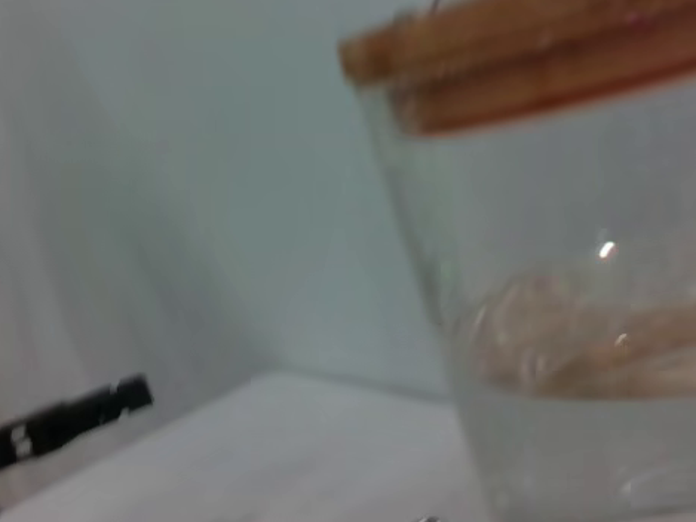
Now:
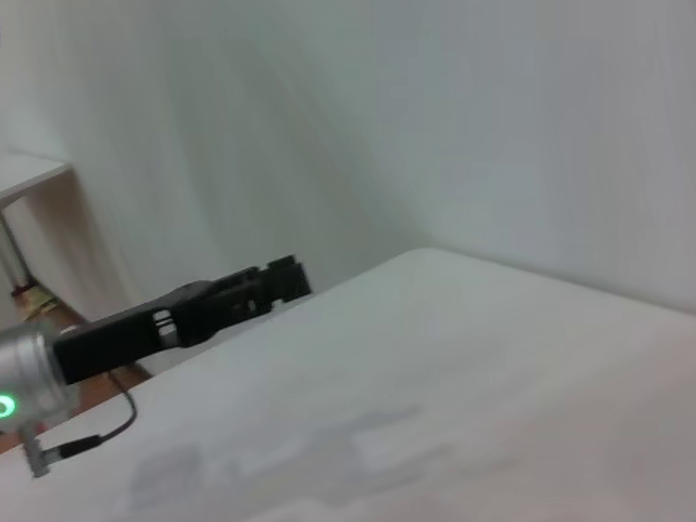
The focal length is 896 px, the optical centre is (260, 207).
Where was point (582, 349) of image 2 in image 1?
[400, 451]
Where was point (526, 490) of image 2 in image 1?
out of view
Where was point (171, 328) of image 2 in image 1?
[27, 445]
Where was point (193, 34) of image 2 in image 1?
[61, 182]
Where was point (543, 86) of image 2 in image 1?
[358, 223]
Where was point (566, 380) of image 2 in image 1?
[385, 478]
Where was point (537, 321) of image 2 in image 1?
[365, 429]
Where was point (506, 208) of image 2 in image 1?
[338, 330]
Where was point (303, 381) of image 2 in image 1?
[157, 499]
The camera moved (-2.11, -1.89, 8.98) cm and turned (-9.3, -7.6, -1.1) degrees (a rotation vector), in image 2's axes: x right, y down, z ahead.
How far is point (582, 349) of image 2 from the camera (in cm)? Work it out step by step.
Match in image 1: (400, 451)
Lens distortion: small
Without the rotation = (400, 451) rotated by (9.3, 7.6, 1.1) degrees = (516, 308)
Parallax in x = 516 − 582 = -66 px
Pixels from centre = 516 − 260 = 256 px
Depth = (focal length × move right − pixels from centre × move ahead) / parallax = (896 × (-2.11) − 256 × 8.98) / (-66) = (-1890.56 − 2298.88) / (-66) = -4189.44 / (-66) = 63.5 cm
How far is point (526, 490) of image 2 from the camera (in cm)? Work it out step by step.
Match in image 1: out of view, so can't triangulate
Estimated depth ≈ 52.2 cm
